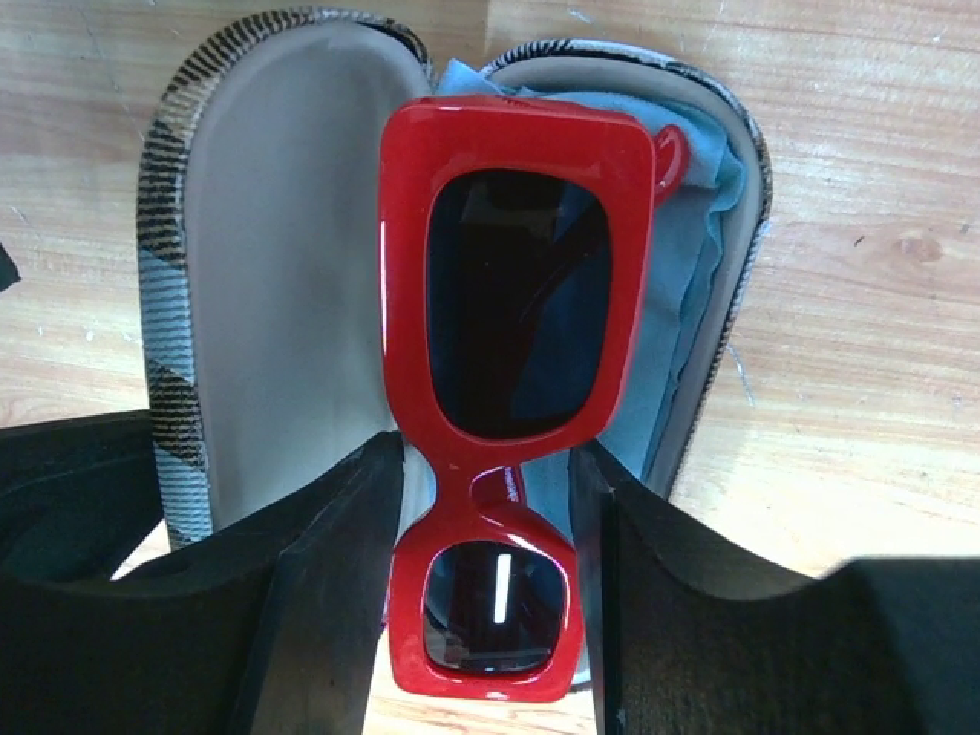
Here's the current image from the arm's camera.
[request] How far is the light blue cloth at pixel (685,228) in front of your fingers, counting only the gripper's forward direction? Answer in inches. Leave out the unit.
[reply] 0.5
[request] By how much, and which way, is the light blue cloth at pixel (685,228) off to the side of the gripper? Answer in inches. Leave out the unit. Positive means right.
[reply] 1.4
